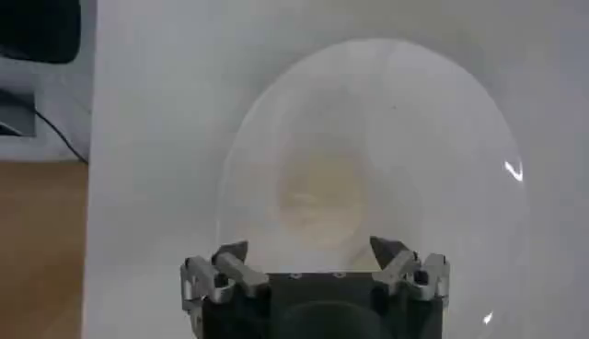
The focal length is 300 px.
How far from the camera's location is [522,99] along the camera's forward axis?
1.115ft

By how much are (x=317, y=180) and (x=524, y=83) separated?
273 mm

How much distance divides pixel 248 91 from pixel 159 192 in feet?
0.39

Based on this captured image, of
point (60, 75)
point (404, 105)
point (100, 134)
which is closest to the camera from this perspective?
point (100, 134)

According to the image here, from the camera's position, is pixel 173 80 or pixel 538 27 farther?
pixel 538 27

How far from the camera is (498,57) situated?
33.3 cm

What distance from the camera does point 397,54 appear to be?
289 mm

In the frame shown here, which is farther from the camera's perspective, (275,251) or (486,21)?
(486,21)

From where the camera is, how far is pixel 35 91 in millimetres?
687

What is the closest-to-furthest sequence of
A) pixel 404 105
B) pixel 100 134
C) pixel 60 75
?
pixel 100 134
pixel 404 105
pixel 60 75

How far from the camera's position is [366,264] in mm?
291

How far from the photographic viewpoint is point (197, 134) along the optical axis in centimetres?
26.4

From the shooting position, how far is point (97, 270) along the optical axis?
24.7cm

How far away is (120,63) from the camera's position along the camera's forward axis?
252 millimetres

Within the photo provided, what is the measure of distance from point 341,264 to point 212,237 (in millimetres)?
124

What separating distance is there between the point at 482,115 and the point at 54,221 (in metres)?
1.06

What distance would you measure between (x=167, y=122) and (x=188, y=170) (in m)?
0.04

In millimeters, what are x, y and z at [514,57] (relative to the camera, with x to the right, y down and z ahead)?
(249, -133, 338)

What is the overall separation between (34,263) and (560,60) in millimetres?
1236

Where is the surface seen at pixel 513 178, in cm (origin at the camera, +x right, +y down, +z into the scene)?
(24.2, 0.5, 33.0)

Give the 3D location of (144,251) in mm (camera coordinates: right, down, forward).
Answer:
(-130, 66, 253)

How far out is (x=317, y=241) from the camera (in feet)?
0.92
